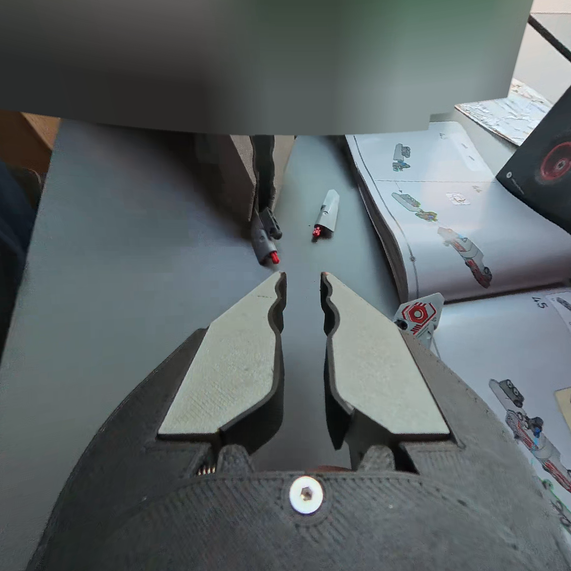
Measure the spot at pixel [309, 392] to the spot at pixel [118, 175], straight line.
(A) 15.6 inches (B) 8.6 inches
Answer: B
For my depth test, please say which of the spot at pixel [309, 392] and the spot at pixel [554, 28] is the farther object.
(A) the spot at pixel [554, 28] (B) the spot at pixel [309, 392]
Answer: A
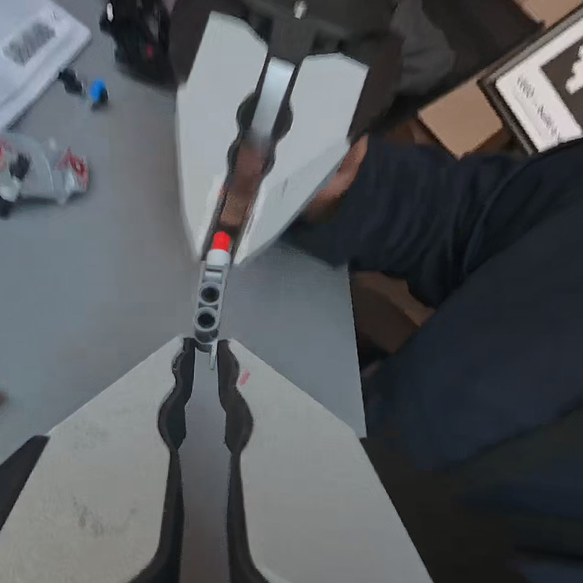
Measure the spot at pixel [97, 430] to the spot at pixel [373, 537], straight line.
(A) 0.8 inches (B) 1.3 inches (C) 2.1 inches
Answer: C
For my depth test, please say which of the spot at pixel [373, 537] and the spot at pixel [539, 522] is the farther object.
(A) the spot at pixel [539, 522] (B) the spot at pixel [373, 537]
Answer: A
